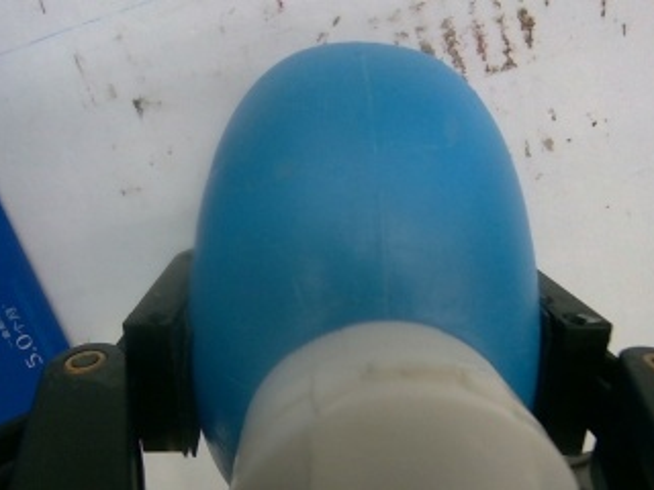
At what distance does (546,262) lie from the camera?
0.237 m

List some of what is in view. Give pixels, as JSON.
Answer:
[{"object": "white collar", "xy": [395, 417]}]

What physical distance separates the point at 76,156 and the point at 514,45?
21.2 centimetres

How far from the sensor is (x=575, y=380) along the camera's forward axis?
0.078m

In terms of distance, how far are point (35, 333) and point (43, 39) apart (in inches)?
5.47

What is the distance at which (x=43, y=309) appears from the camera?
21.7cm

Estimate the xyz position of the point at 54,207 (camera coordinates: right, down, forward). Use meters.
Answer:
(-0.136, -0.019, 0.212)

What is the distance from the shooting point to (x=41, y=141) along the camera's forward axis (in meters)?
0.203

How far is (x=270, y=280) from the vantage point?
72 mm

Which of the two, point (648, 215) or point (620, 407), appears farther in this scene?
point (648, 215)

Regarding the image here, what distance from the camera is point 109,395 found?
0.059 metres

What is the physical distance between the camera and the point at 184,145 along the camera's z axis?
20.9 cm

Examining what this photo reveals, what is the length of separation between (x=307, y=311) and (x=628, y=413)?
1.91 inches

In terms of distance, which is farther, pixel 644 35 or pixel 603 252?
pixel 603 252

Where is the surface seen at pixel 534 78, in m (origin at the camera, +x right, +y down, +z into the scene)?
(0.096, -0.078, 0.211)

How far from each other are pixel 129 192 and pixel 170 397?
16.5cm

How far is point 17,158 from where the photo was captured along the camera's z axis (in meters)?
0.204

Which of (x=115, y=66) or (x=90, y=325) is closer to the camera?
(x=115, y=66)
